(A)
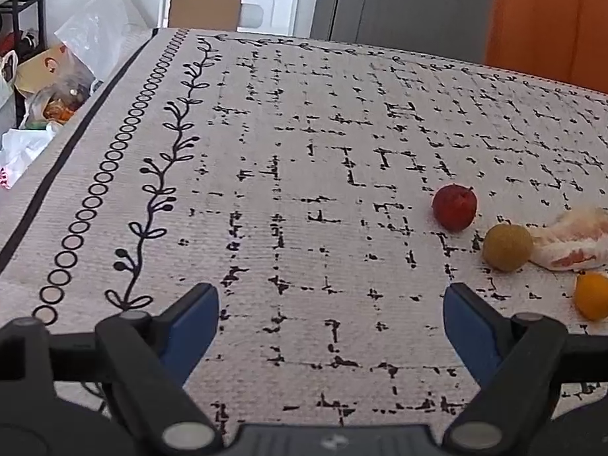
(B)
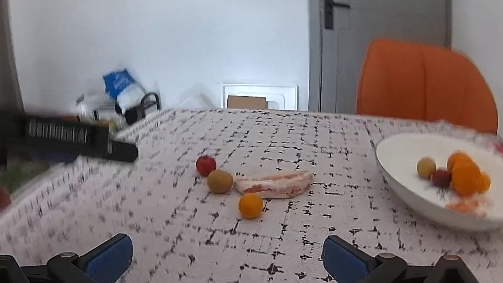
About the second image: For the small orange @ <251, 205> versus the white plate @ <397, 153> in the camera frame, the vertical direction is down.
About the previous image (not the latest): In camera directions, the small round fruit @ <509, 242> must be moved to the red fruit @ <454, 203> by 2.7cm to the left, 2.0cm up and 1.3cm forward.
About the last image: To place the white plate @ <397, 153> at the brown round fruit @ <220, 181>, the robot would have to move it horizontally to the left in the image.
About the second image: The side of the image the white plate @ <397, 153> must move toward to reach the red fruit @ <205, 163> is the left.
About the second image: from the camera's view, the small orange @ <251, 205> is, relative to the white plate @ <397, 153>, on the left.
